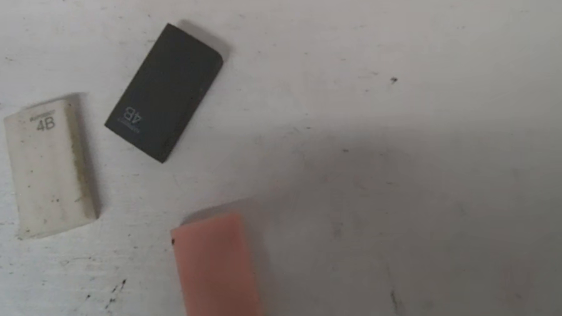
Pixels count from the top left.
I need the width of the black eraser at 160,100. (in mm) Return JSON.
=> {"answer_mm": 26}
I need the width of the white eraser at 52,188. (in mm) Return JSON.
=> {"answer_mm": 26}
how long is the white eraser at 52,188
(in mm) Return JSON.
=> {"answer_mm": 46}
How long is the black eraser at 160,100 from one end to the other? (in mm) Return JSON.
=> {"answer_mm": 44}
